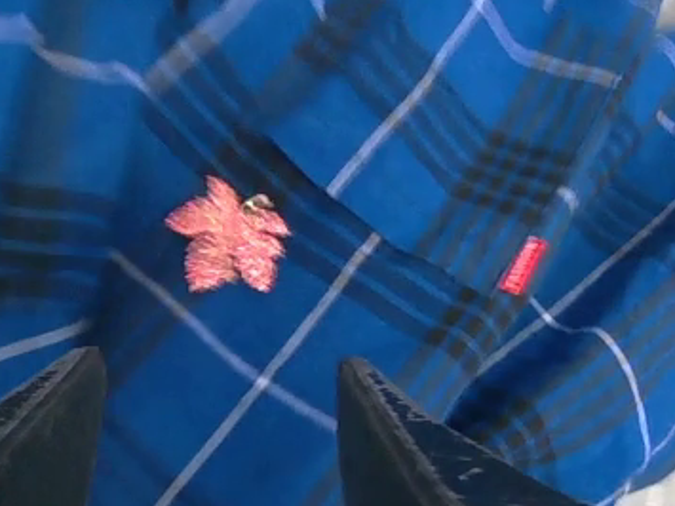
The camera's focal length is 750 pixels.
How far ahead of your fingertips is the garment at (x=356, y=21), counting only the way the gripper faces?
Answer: About 0.179 m along the axis.
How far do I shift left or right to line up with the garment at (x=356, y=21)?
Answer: 0.046 m right, roughly.
